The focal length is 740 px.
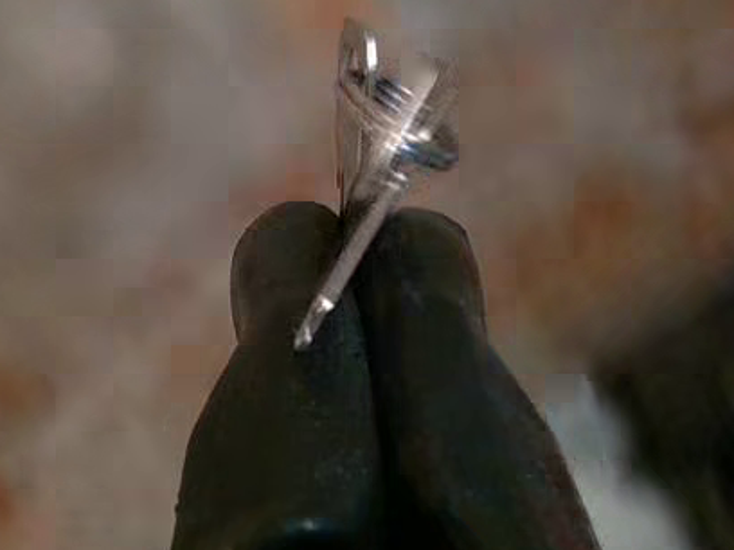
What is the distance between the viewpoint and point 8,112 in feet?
0.464

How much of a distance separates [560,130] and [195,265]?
0.405ft

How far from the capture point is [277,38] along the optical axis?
155 millimetres

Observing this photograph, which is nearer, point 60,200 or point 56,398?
point 60,200

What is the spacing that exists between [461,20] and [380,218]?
10.7 cm

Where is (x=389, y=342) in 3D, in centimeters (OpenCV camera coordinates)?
(0.2, 0.6, 7.0)

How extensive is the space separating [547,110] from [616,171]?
0.066 meters

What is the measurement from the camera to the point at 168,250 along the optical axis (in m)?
0.205

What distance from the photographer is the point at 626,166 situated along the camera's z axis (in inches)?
10.98

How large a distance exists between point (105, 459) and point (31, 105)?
0.217m

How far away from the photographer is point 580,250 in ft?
1.083

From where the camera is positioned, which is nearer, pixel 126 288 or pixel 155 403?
pixel 126 288

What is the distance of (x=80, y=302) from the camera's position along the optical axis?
0.686 ft

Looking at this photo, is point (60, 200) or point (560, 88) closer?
point (60, 200)

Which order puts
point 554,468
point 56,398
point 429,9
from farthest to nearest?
point 56,398
point 429,9
point 554,468

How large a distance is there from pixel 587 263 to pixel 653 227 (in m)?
0.033

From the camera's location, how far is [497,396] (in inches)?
2.53

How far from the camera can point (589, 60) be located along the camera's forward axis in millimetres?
211

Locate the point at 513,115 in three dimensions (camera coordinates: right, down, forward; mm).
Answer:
(44, -48, 221)

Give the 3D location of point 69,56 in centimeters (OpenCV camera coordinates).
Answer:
(-5.9, -4.3, 13.7)

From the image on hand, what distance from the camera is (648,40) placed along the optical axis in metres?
0.215

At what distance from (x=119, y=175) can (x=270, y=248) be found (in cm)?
10.1

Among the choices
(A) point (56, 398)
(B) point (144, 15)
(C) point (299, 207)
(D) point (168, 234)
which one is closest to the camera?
(C) point (299, 207)
